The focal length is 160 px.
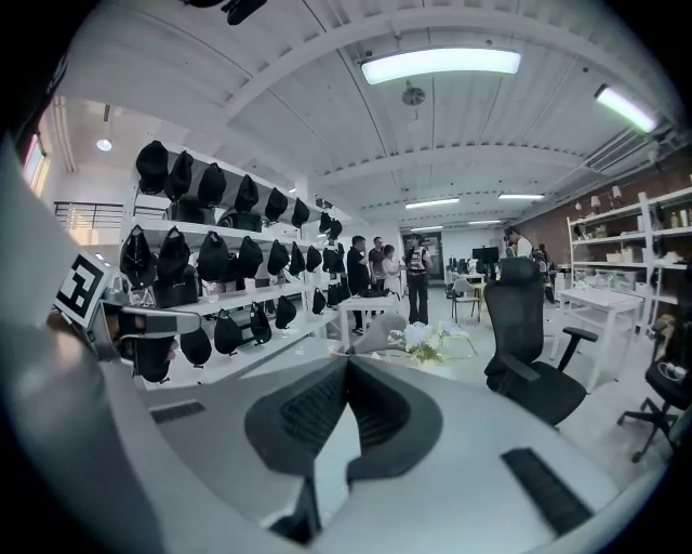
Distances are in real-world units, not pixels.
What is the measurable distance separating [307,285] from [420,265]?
1929 mm

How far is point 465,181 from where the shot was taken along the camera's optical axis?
2833 mm

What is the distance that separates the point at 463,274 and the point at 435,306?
4.666 ft

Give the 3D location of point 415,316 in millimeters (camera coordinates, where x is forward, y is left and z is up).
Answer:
(2763, -1176, -708)

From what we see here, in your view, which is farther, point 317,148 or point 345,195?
point 345,195

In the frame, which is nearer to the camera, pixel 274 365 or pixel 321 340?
pixel 274 365

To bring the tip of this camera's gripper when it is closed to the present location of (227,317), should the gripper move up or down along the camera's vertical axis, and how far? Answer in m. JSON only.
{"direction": "down", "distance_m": 0.169}

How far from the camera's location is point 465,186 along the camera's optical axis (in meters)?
3.079

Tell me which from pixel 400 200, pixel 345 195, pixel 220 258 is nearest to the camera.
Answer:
pixel 220 258

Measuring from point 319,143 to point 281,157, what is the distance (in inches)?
22.09

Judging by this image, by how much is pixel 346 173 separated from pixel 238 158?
1.794 m

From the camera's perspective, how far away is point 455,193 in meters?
3.473

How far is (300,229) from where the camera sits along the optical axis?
2.301 m

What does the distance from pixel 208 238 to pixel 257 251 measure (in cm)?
29.6

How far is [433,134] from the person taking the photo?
1688 millimetres

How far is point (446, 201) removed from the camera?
122.89 inches

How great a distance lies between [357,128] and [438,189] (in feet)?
8.793

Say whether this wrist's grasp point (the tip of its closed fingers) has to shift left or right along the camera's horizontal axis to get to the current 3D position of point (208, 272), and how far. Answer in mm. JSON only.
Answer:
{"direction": "left", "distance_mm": 715}

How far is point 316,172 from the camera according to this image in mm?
2635

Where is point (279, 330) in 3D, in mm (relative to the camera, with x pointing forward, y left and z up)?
(1410, 653, -498)

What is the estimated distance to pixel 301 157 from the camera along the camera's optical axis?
2149 mm

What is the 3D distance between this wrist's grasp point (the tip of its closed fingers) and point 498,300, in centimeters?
112.4

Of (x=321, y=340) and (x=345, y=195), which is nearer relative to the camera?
(x=321, y=340)

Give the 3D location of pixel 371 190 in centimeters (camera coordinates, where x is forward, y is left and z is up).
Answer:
(350.6, -49.7, 198.6)

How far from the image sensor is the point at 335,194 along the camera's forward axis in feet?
11.256

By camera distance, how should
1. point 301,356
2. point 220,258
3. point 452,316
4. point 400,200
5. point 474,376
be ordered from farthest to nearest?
point 400,200
point 452,316
point 301,356
point 474,376
point 220,258

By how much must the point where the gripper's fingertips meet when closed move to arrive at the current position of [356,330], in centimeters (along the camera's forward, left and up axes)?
(264.4, -11.8, -87.7)
